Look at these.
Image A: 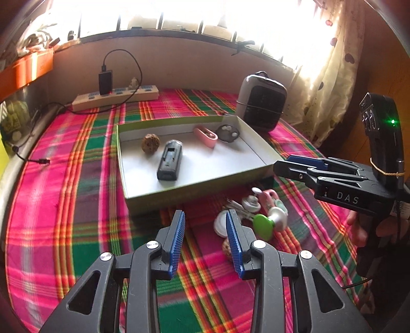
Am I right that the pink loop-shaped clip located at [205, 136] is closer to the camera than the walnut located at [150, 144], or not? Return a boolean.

False

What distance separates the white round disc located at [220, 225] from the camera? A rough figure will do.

6 inches.

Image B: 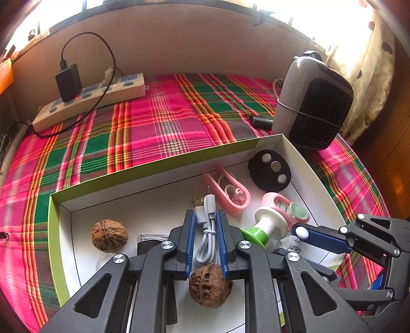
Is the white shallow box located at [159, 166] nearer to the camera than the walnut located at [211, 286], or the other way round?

The walnut.

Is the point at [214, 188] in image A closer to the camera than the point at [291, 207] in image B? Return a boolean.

False

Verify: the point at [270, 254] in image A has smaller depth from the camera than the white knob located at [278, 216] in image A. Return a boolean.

True

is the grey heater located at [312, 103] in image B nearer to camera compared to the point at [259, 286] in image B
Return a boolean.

False

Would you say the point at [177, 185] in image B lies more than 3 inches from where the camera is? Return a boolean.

True

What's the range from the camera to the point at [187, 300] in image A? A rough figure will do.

4 inches.

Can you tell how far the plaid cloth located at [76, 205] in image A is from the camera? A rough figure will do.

6 inches.

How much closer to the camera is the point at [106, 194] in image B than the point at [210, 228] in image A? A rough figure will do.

2 inches.

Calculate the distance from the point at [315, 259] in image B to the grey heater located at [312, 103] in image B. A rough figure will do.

7 inches.

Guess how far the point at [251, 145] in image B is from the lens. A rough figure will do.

6 inches.

